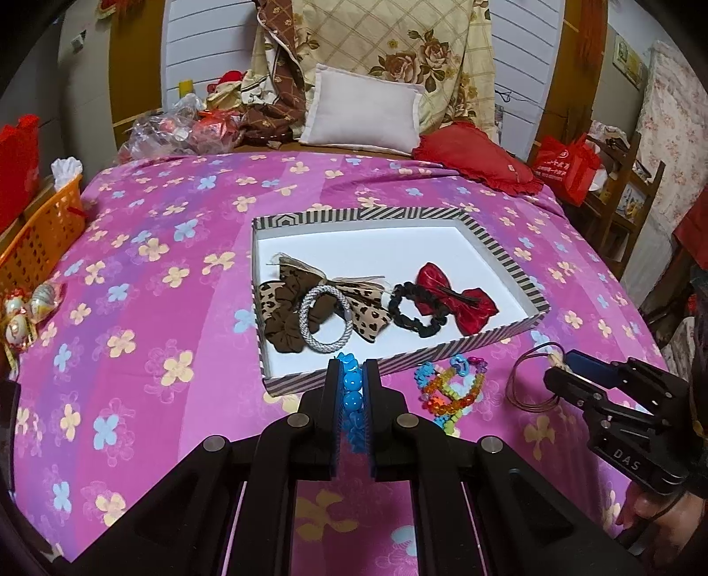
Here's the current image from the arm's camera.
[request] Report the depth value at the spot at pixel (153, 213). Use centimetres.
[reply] 38.0 centimetres
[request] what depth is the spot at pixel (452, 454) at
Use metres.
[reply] 0.062 metres
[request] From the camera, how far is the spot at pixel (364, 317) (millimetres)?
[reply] 254 millimetres
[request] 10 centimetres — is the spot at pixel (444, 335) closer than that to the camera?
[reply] nope
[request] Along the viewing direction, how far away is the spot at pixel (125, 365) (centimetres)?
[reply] 19.7 centimetres
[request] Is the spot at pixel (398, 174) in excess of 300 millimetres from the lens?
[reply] yep
